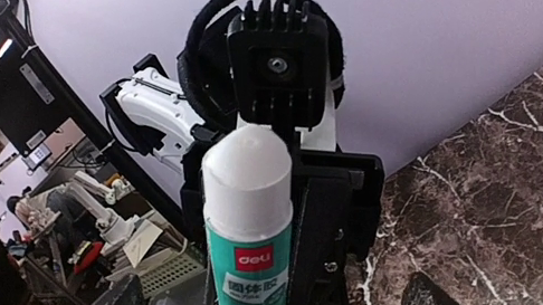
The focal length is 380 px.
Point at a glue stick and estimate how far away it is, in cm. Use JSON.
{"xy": [249, 164], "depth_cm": 8.7}
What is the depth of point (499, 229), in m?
0.421
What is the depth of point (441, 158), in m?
0.620
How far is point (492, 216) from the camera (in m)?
0.446
